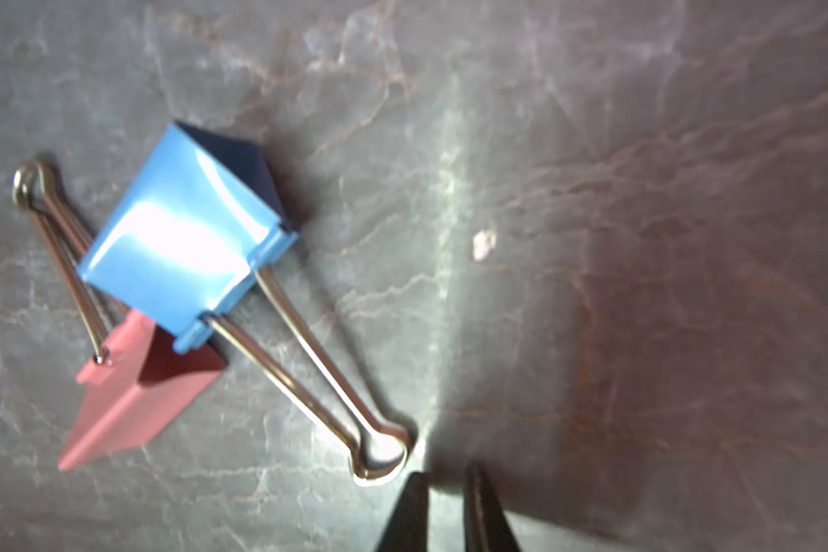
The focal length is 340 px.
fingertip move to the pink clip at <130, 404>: 9 centimeters to the left, 2 centimeters up, 1 centimeter forward.
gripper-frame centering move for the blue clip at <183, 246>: The in-plane displacement from the gripper axis to the blue clip at <183, 246> amounts to 7 centimeters to the left and 6 centimeters up.
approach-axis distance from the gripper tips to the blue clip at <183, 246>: 2 centimeters.
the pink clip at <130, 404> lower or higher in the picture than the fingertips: Higher.
